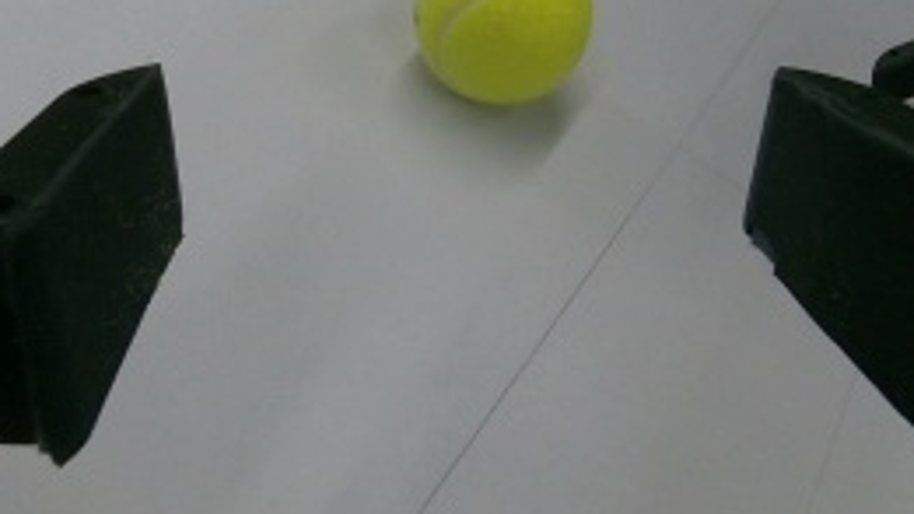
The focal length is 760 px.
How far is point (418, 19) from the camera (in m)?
0.281
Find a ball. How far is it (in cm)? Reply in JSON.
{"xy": [506, 12], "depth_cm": 26.0}
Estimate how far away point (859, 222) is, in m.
0.084
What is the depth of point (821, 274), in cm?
9.1
